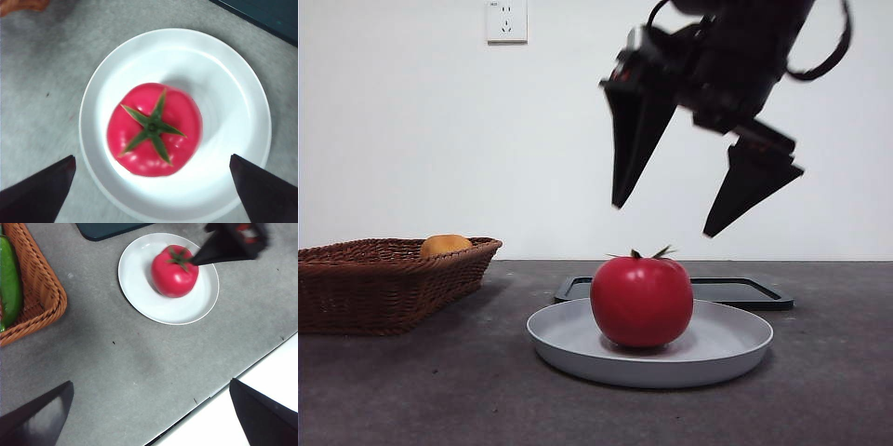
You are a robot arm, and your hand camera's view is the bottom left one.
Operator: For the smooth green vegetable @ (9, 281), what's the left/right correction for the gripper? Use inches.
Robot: To line the gripper up with the smooth green vegetable @ (9, 281), it needs to move 7.9 inches left.
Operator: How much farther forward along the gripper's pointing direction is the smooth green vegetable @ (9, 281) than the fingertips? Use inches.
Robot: Along the tool axis, the smooth green vegetable @ (9, 281) sits beyond the tool tip by 7.8 inches.
